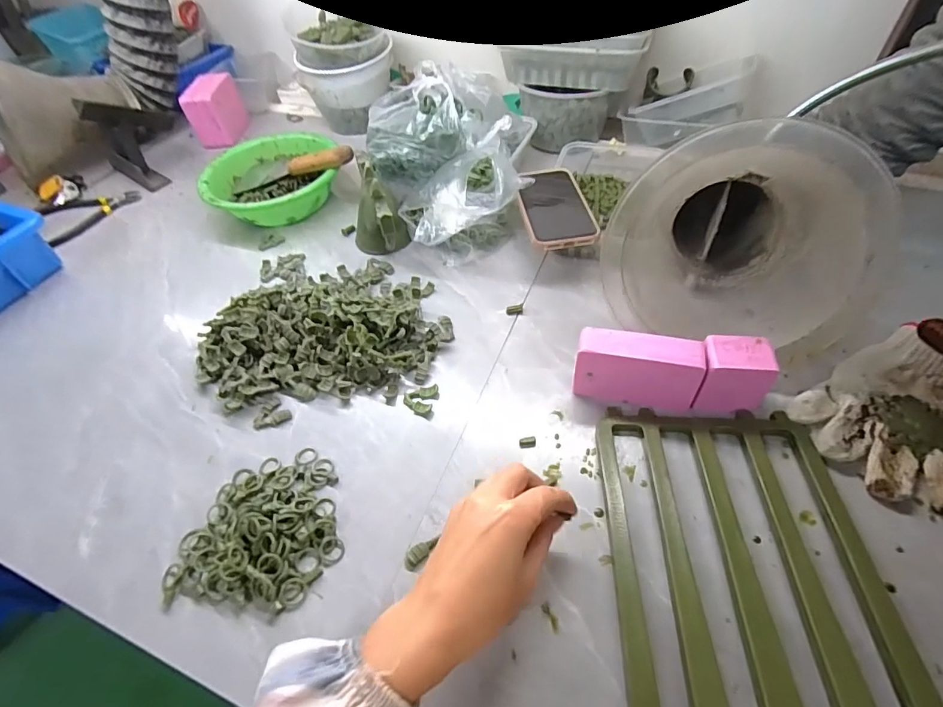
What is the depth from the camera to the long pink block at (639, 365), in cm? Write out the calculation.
Opposite edges: (575, 361), (702, 380)
Real size across the view ≈ 12.1 cm
Apparent size = √((702 - 575)² + (380 - 361)²) = 128 px
Focal length ≈ 470 px
Distance from the camera = focal length × real size / apparent size = 470 × 12.1 / 128 = 44.4 cm
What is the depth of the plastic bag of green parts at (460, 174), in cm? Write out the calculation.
Opposite edges: (447, 65), (447, 264)
Real size across the view ≈ 26.6 cm
Apparent size = 264 - 65 = 199 px
Distance from the camera = focal length × real size / apparent size = 470 × 26.6 / 199 = 62.8 cm
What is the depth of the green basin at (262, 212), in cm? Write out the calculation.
Opposite edges: (197, 178), (335, 177)
Real size across the view ≈ 20.7 cm
Apparent size = √((335 - 197)² + (178 - 177)²) = 138 px
Distance from the camera = focal length × real size / apparent size = 470 × 20.7 / 138 = 70.5 cm
